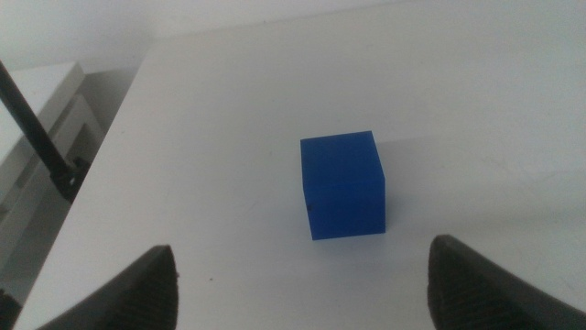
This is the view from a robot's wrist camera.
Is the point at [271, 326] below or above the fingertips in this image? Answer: Below
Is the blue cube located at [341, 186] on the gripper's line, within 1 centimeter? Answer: No
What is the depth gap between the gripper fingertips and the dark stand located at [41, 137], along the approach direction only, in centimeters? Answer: Around 30.9 centimeters
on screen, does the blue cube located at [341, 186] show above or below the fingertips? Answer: Above
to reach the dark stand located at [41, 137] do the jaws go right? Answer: No
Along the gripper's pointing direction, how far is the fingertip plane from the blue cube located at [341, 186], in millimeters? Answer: Around 113 millimeters
